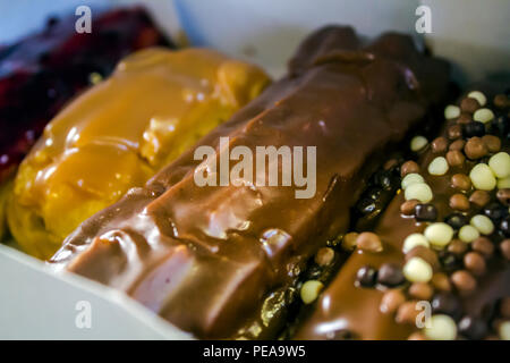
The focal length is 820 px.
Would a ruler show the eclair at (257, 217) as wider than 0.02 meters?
Yep.
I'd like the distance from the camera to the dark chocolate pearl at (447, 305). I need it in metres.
0.176
